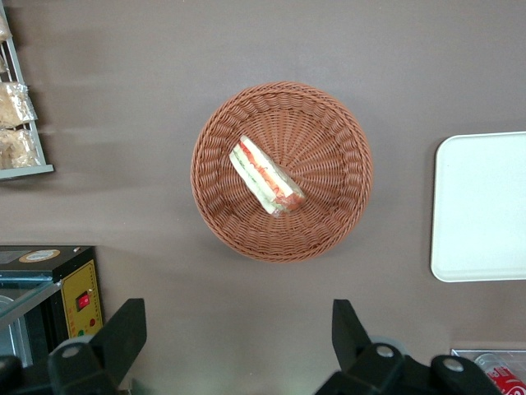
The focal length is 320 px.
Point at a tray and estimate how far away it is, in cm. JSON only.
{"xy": [481, 206], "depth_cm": 56.1}
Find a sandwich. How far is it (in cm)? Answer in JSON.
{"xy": [265, 174], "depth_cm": 47.4}
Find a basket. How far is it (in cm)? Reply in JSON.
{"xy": [329, 132], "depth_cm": 53.6}
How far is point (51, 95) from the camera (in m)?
0.565
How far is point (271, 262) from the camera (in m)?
0.548
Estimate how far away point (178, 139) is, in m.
0.569
